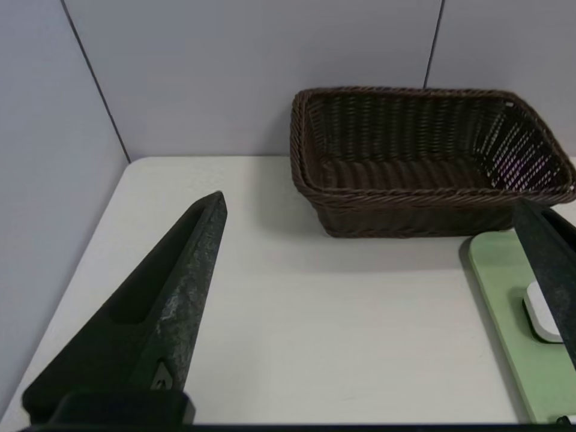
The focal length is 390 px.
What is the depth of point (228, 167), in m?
0.540
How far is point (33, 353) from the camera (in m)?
0.347
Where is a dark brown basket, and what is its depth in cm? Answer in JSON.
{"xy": [417, 161], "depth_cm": 54.3}
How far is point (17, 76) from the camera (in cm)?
33.3
